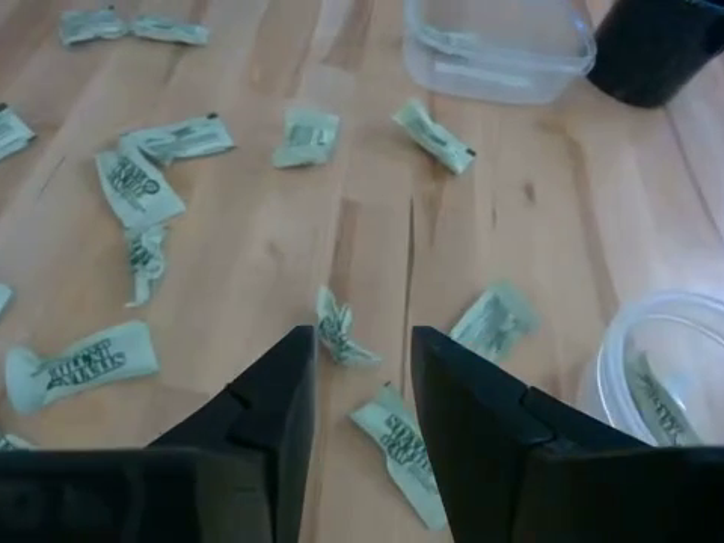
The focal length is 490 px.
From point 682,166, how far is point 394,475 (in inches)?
13.55

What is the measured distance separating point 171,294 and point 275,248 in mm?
62

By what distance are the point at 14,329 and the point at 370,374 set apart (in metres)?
0.169

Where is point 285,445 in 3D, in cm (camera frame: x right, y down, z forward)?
(-1.1, 2.4, 6.7)

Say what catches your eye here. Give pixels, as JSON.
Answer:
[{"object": "clear tub", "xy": [496, 44]}]

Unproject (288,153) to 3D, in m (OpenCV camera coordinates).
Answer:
(-0.047, -0.076, 0.311)

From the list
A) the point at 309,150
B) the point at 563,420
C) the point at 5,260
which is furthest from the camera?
the point at 309,150

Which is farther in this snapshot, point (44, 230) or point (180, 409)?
point (44, 230)

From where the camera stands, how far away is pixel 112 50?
32.9 cm

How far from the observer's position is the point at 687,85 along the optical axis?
0.471 metres

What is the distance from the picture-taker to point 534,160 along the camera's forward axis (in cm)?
36.4

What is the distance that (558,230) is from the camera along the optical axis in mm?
330

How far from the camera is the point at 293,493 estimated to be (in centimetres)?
7.7

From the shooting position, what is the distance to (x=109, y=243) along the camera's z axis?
250 millimetres

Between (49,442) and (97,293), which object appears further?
(97,293)

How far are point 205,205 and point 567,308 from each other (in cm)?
21.9

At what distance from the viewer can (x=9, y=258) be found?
0.761ft

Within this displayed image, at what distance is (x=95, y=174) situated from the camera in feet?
0.887
